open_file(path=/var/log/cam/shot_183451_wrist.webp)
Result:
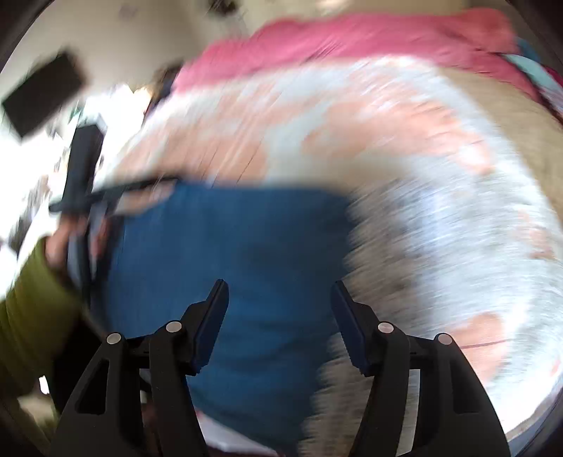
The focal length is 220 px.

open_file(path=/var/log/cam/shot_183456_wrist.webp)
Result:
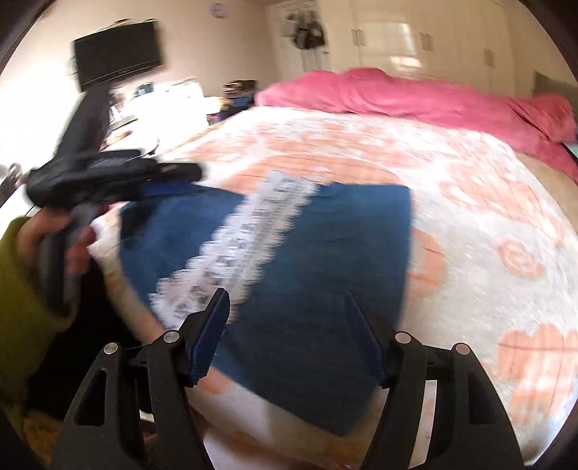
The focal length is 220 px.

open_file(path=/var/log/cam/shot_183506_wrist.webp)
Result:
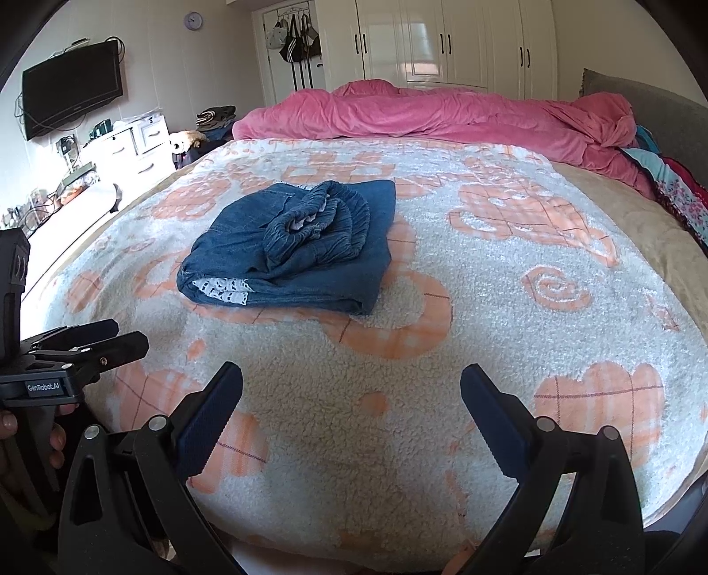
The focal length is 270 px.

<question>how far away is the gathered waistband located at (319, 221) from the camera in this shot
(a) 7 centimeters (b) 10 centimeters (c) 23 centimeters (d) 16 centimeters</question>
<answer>c</answer>
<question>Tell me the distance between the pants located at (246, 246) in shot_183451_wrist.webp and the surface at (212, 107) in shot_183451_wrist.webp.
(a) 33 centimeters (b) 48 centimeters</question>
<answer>b</answer>
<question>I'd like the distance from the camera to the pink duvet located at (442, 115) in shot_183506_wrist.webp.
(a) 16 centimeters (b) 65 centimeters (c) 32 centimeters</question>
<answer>b</answer>
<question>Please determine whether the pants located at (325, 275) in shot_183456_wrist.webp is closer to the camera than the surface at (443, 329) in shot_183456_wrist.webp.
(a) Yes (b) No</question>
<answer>b</answer>
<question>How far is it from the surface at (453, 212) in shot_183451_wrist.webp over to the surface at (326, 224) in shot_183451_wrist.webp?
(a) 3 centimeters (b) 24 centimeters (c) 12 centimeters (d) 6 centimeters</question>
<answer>c</answer>
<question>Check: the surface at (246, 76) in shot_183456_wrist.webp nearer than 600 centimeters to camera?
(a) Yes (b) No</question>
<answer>a</answer>
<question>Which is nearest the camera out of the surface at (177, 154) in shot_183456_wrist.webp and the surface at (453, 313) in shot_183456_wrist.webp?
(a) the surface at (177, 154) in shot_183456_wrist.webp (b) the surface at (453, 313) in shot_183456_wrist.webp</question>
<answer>b</answer>
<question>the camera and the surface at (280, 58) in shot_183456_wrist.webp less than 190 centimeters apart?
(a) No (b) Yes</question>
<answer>a</answer>
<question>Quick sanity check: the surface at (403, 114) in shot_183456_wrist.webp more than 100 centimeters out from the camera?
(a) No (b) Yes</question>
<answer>a</answer>
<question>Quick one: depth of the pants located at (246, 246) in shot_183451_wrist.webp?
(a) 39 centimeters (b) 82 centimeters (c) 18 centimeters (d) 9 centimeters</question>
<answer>c</answer>
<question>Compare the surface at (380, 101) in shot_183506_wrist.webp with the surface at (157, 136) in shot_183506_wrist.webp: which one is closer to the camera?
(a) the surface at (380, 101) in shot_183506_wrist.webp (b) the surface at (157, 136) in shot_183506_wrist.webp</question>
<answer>a</answer>
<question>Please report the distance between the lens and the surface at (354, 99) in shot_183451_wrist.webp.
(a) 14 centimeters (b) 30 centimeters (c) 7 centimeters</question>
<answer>b</answer>
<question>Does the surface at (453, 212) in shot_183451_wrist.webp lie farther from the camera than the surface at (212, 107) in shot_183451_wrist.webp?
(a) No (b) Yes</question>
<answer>a</answer>
